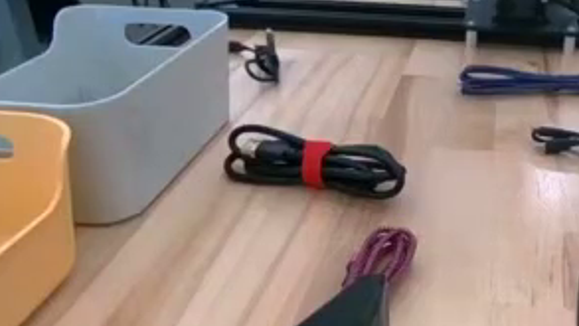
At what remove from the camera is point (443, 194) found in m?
0.420

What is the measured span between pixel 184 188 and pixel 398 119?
7.24 inches

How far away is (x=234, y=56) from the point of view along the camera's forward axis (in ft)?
2.269

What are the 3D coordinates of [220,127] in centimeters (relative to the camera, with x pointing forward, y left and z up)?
(52.5, 5.0, 2.7)

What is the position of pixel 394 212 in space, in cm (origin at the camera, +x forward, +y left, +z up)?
(40.5, -6.7, -3.2)

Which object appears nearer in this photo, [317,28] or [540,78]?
[540,78]

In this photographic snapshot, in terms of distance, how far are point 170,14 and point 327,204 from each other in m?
0.224

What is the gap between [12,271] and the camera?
1.033ft

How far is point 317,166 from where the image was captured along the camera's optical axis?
16.70 inches

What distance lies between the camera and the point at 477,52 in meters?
0.677

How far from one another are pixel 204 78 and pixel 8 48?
107.53 inches

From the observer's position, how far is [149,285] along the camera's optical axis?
0.361m

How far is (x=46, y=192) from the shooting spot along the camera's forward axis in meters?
0.382

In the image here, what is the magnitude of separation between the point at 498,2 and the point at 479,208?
0.364 m

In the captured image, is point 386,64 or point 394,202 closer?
point 394,202

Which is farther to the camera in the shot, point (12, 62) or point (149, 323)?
point (12, 62)

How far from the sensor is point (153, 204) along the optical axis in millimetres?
435
